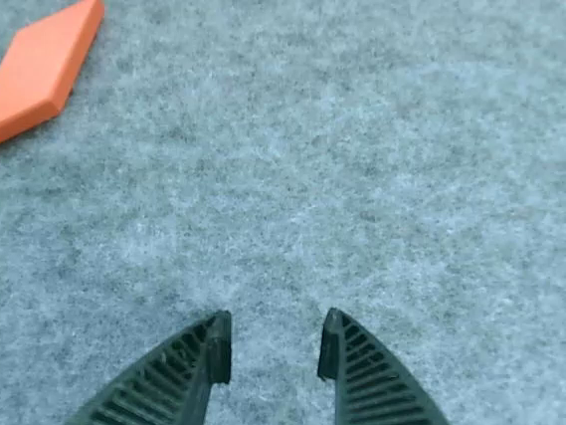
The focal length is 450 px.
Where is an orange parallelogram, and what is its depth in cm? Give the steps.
Location: (34, 72)
Edge pixels: (3, 58), (69, 92)
Size in the image = sqrt((69 - 3)^2 + (92 - 58)^2) = 74 px
Actual size: about 2.8 cm
Distance = focal length * actual size / size in the image = 450 * 2.8 / 74 = 17.0 cm
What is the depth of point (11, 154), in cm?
16.7
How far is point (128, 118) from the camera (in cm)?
16.8
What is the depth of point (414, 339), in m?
0.143
